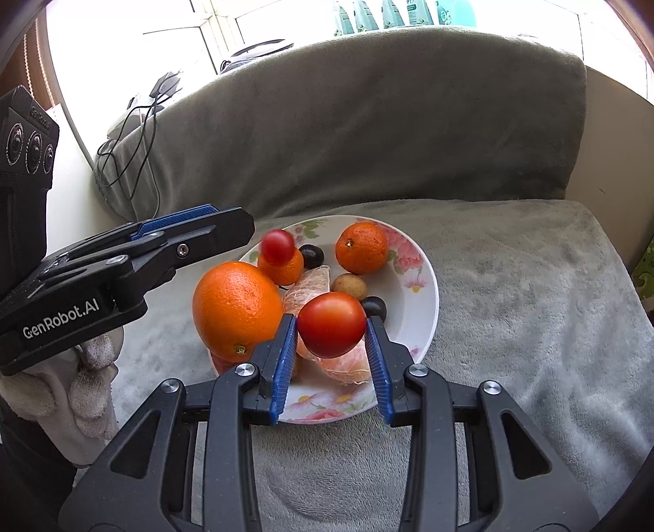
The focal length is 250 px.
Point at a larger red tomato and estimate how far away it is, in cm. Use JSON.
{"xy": [332, 320], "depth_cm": 10.6}
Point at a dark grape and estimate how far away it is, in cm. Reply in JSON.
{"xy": [314, 257], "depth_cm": 21.4}
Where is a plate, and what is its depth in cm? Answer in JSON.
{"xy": [405, 281], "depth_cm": 17.7}
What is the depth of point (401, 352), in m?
0.089
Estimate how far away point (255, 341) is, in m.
0.137
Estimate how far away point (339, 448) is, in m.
0.124
